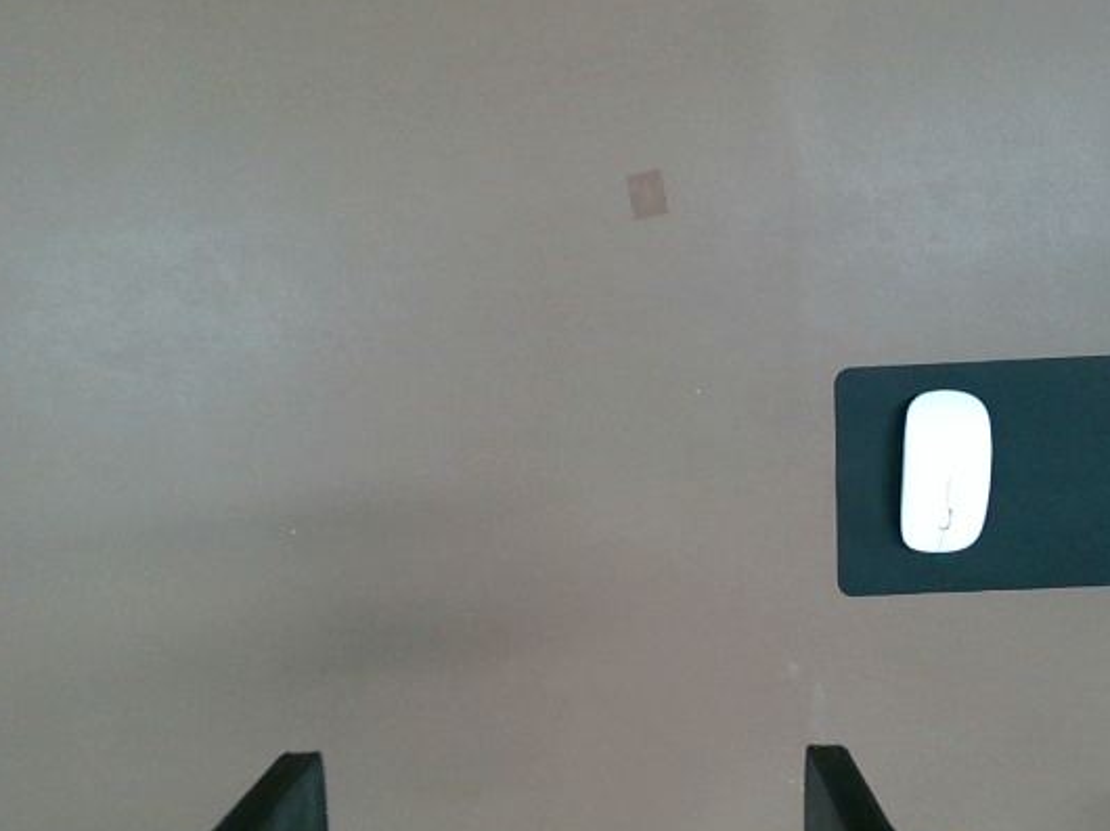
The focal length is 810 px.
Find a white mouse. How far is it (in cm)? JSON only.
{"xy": [945, 438], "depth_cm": 54.3}
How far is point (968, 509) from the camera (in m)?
0.551
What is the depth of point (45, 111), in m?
0.549
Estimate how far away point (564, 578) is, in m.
0.586
